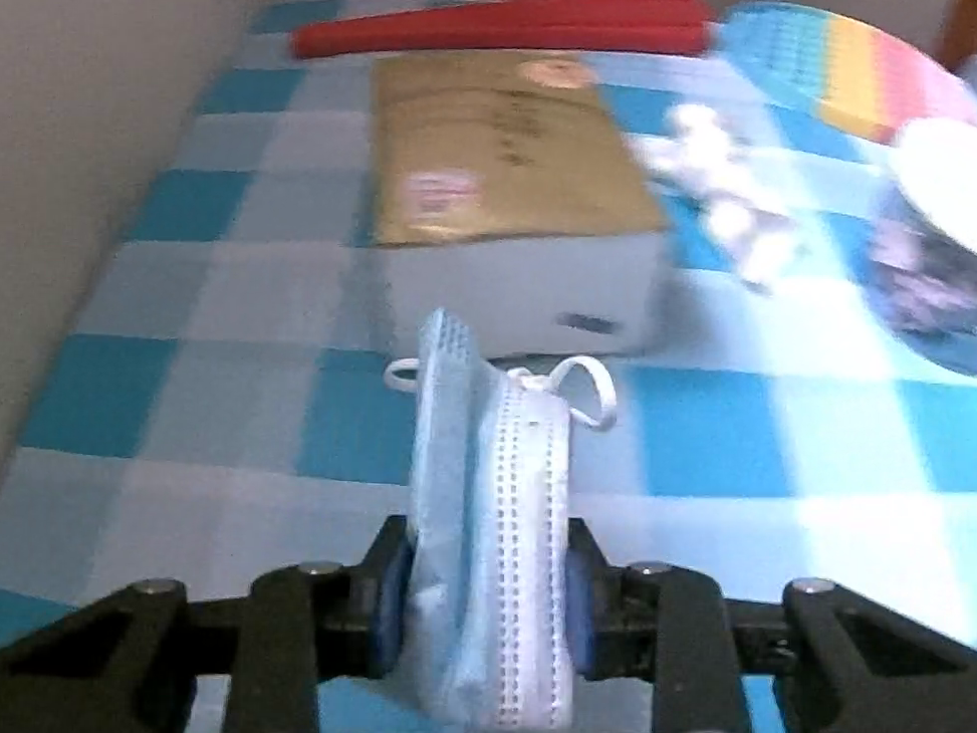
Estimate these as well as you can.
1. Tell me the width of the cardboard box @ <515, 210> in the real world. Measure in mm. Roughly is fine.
90
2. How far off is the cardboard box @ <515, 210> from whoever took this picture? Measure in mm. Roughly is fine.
225
